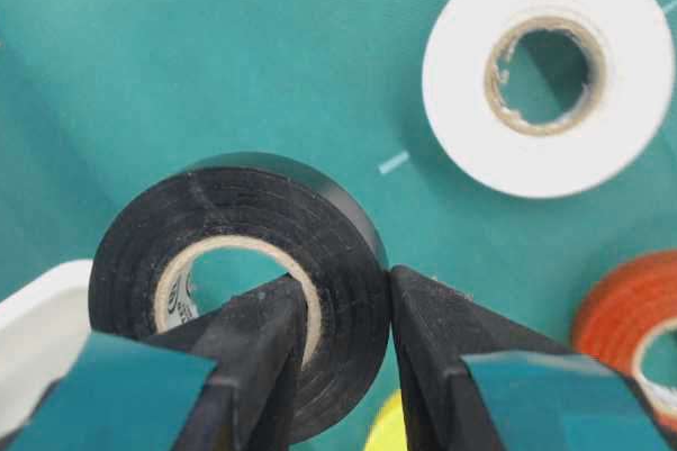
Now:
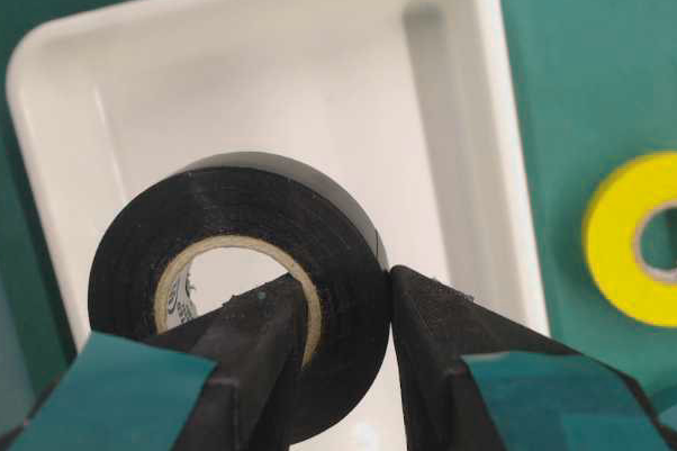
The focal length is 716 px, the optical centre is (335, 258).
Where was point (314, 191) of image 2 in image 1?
moved
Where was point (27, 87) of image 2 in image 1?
out of view
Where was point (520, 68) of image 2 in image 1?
hidden
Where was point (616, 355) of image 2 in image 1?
out of view
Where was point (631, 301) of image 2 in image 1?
out of view
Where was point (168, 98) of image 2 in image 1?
out of view
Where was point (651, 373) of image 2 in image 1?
out of view
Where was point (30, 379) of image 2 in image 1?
out of view
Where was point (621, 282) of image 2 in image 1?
out of view
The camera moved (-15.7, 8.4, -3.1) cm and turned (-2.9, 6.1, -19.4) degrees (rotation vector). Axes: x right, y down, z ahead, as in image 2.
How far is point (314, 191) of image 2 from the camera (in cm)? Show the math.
In image 1: it moved, so can't triangulate
Depth by eye: about 14.8 cm
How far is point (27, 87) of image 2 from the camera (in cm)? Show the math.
In image 1: out of view, so can't triangulate
Depth by eye: about 33.8 cm
